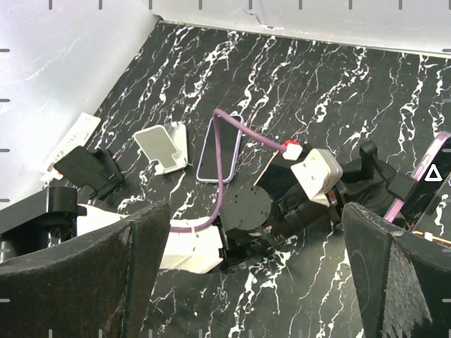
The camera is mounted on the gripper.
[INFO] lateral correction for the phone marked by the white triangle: Right
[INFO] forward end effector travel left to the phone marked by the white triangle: 0.134 metres
